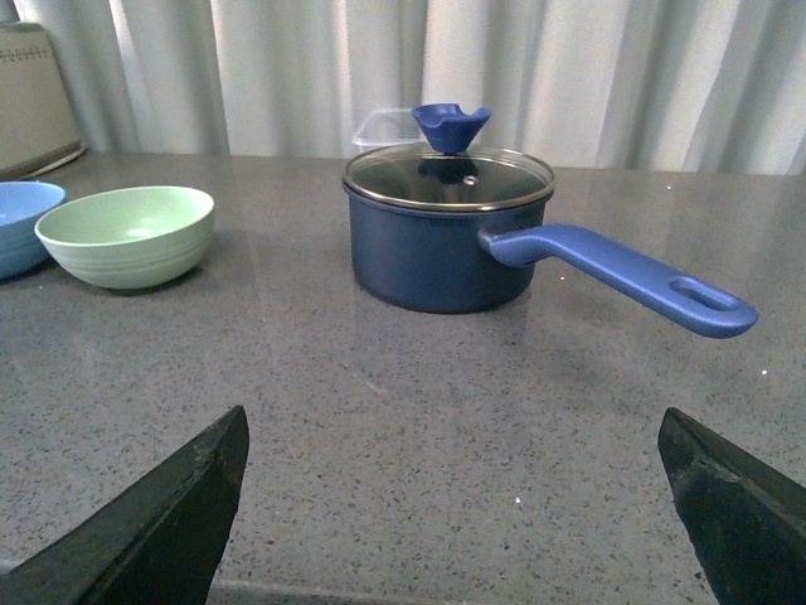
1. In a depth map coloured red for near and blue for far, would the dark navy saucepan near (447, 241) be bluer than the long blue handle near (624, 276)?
yes
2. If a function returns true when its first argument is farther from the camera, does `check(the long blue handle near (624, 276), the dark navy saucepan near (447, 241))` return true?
no
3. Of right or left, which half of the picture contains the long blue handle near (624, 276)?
right
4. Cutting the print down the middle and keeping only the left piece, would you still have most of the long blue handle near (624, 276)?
no
